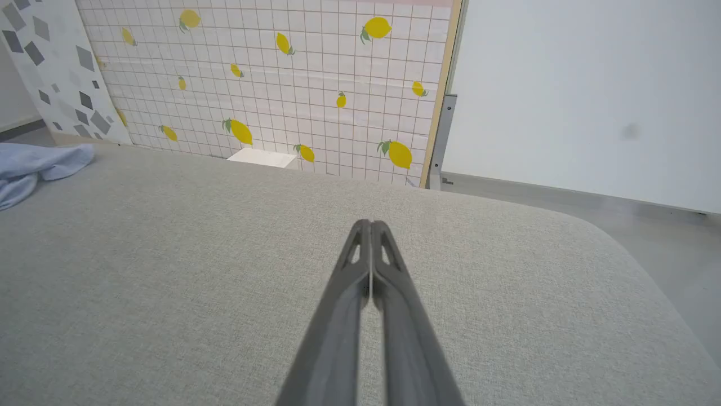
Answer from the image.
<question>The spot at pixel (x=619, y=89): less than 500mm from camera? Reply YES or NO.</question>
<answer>NO</answer>
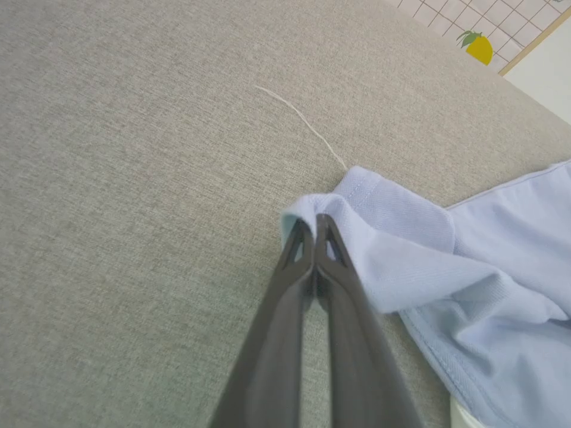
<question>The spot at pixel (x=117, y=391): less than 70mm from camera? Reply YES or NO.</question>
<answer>NO</answer>
